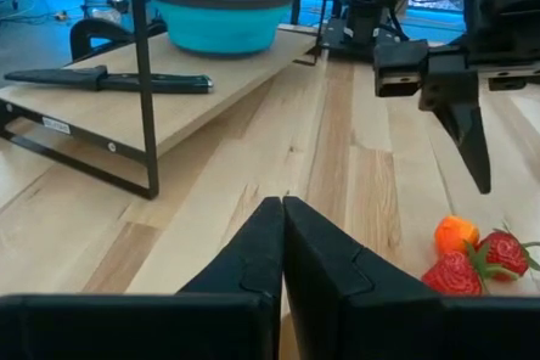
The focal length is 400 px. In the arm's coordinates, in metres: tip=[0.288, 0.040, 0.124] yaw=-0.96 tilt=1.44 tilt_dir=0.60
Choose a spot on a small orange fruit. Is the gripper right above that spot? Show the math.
Small orange fruit: pixel (457, 232)
Going straight down, the gripper lands: below the picture
Offset right in the picture ≈ 0.142 m
Offset up in the picture ≈ 0.128 m
Picture right, in the arm's axes = (cos(yaw), sin(yaw)) = (cos(-0.96), sin(-0.96)) = (0.574, -0.819)
Picture up, in the arm's axes = (-sin(yaw), cos(yaw)) = (0.819, 0.574)
Move = offset right × picture right + offset up × picture up = 0.142 × (0.574, -0.819) + 0.128 × (0.819, 0.574) = (0.186, -0.043) m
Goal = tip + move = (0.288, 0.040) + (0.186, -0.043) = (0.474, -0.003) m
Distance to move = √(0.186² + (-0.043)²) = 0.191 m
Lined up (within 0.02 m)? 0.191 ≥ 0.02, so no
